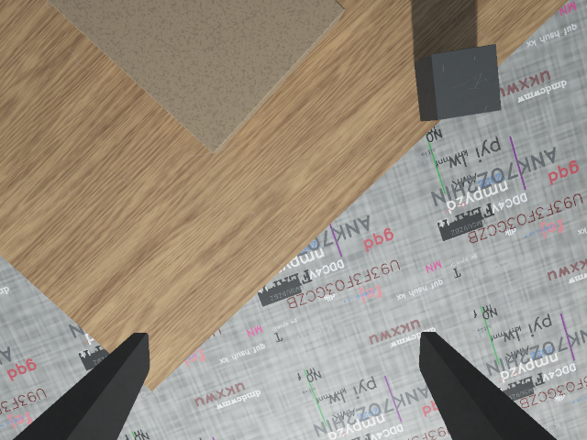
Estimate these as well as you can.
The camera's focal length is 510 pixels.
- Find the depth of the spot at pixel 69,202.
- approximately 47.6 centimetres
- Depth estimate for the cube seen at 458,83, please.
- approximately 41.7 centimetres
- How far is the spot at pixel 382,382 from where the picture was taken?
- approximately 51.7 centimetres
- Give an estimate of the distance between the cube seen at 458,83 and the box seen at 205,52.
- approximately 20.4 centimetres
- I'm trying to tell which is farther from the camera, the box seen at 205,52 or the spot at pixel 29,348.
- the spot at pixel 29,348
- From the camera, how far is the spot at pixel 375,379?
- approximately 51.7 centimetres
